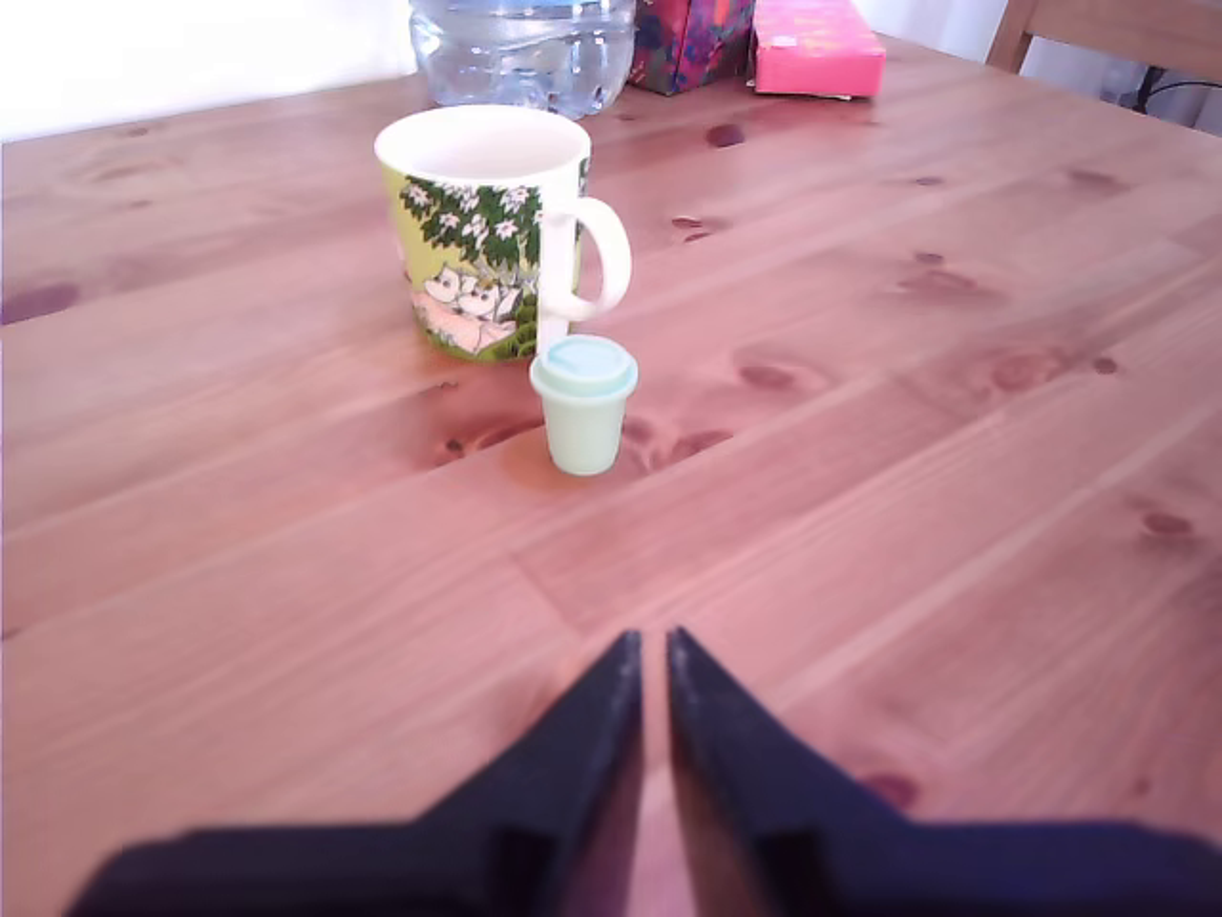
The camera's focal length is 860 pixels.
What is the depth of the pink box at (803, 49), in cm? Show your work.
True size: about 9.3 cm
Opposite edges: (755, 49), (884, 49)
Apparent size = 884 - 755 = 129 px
Depth = focal length * true size / apparent size = 860 * 9.3 / 129 = 62.0 cm
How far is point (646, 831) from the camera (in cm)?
21.2
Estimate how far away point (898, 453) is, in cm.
32.6
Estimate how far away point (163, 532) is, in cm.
28.2
